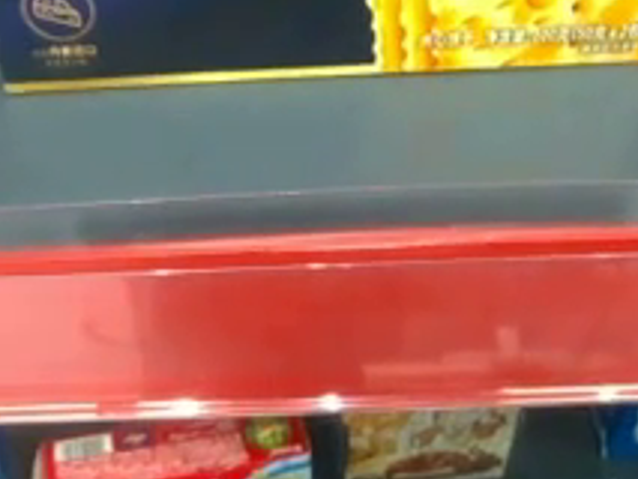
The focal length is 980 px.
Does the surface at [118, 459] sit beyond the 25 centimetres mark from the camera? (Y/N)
Y
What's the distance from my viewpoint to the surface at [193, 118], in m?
Depth: 0.288 metres.
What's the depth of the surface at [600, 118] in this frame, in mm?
Its depth is about 292 millimetres.
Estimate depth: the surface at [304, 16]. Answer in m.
0.288 metres or so.
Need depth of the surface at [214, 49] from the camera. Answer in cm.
I'd say 29.2 centimetres.
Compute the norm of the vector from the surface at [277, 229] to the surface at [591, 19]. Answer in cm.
Just about 10.8 centimetres.
